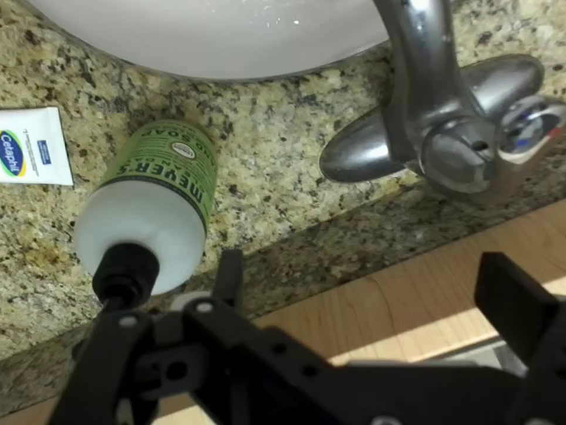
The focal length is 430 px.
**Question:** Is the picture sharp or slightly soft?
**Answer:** Slightly soft

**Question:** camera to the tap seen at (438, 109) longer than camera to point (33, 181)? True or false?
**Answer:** False.

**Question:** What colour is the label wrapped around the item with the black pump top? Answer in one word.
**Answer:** Green

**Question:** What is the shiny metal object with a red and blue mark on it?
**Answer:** It is a tap.

